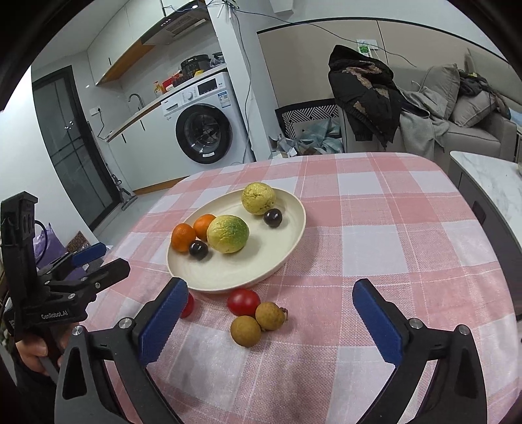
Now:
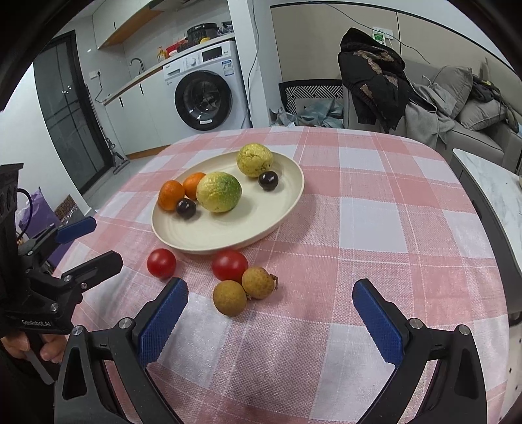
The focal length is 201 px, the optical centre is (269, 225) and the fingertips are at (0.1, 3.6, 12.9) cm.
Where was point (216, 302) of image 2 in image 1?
[234, 335]
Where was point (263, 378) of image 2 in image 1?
[280, 399]
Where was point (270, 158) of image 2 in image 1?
[273, 195]
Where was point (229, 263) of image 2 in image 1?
[243, 300]
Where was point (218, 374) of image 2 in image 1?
[239, 398]
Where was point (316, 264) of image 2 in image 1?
[323, 294]
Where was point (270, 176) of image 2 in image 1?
[274, 214]
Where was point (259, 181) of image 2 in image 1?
[264, 219]
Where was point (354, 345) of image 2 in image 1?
[360, 364]
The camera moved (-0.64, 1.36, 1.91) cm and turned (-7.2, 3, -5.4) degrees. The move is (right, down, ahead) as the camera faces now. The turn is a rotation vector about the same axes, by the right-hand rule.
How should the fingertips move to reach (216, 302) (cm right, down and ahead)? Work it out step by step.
Same point in image 1: (234, 335)
Lens distortion: too large to triangulate
Depth by eye ≈ 15.3 cm
Right of the camera ≈ -4.4 cm
Down from the camera ≈ 6.3 cm
From the fingertips = (right, down, depth) - fingertips = (-4.4, 6.3, 15.3) - (0.1, 3.6, 12.9) = (-4.5, 2.7, 2.4) cm
Between the fingers? no
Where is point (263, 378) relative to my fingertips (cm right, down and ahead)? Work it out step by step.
Same point in image 1: (280, 399)
Lens distortion: too large to triangulate
Depth by eye ≈ 12.2 cm
Right of the camera ≈ -0.5 cm
Down from the camera ≈ 11.9 cm
From the fingertips = (right, down, depth) - fingertips = (-0.5, 11.9, 12.2) - (0.1, 3.6, 12.9) = (-0.6, 8.3, -0.7) cm
Between the fingers? no
